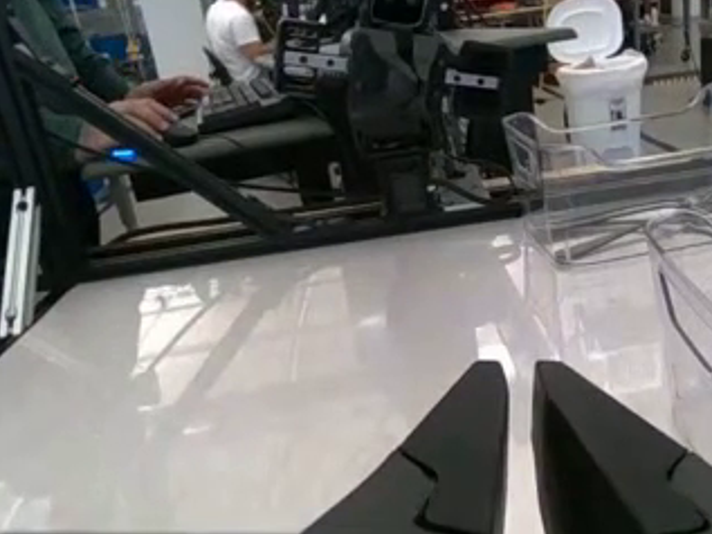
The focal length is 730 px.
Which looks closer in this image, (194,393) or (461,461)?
(461,461)

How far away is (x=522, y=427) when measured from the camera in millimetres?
89

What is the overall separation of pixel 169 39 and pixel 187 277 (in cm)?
362.5

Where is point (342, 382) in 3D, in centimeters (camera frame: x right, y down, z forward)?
(-0.7, 7.6, 48.3)

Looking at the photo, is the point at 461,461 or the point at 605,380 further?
the point at 605,380

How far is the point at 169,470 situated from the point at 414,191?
42.3 centimetres

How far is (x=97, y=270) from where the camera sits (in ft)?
2.612

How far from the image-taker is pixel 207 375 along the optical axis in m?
0.527

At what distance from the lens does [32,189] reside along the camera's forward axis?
762 millimetres

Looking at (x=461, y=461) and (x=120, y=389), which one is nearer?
(x=461, y=461)

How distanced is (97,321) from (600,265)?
435 millimetres

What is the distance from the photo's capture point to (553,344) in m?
0.476

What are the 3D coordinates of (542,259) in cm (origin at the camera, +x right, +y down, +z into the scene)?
(16.2, -0.7, 61.8)

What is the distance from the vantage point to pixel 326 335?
0.554m

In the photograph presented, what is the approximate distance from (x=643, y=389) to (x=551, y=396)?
34.8cm

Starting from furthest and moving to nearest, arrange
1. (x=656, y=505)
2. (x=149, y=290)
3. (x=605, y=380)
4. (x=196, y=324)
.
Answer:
(x=149, y=290), (x=196, y=324), (x=605, y=380), (x=656, y=505)

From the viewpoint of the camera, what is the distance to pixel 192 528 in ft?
1.232

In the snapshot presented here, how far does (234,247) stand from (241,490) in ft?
1.343

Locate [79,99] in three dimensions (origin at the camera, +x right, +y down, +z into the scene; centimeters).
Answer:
(-25.9, -15.9, 73.0)

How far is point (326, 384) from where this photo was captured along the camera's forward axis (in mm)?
484

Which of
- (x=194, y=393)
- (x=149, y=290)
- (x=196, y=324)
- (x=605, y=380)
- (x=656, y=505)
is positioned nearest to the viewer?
(x=656, y=505)

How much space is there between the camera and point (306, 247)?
766mm

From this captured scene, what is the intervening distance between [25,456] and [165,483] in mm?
112
